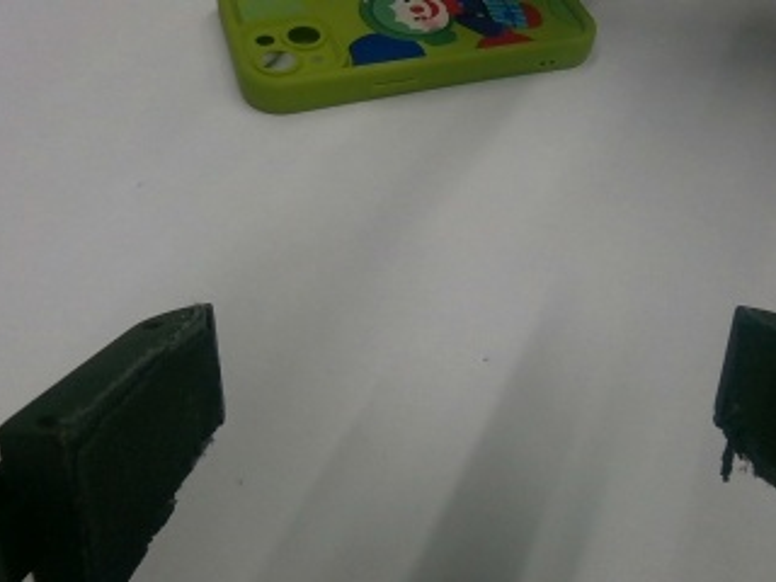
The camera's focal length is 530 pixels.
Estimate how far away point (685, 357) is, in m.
0.162
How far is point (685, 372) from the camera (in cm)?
16.0
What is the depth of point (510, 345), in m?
0.158
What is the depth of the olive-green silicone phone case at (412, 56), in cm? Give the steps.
True size ≈ 14.6 cm
Endpoints: (231, 56), (585, 56)
Size in the image = 585 - 231 = 354 px
Distance = focal length * true size / size in the image = 530 * 14.6 / 354 = 21.9 cm
